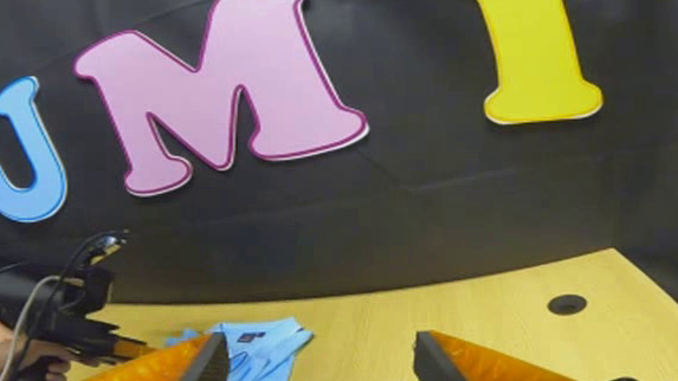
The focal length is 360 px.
The real-world distance between the spot at pixel x=192, y=124 and the spot at pixel x=239, y=199 is approximately 13.8cm.
The spot at pixel x=60, y=47 has a depth from the camera of 35.3cm.
Of the spot at pixel x=148, y=13 and the spot at pixel x=239, y=199, the camera is farther from the spot at pixel x=239, y=199.
The distance from the camera to the spot at pixel x=561, y=169 is 44.1cm.
Looking through the camera, the spot at pixel x=339, y=126 is about 42.8cm away.
The spot at pixel x=192, y=124 lies at roughly 42.8cm from the camera.
In this image, the depth of the spot at pixel x=228, y=167 is roughly 46.2cm.
The distance from the spot at pixel x=228, y=167 to the spot at pixel x=148, y=13 is 26.7cm.
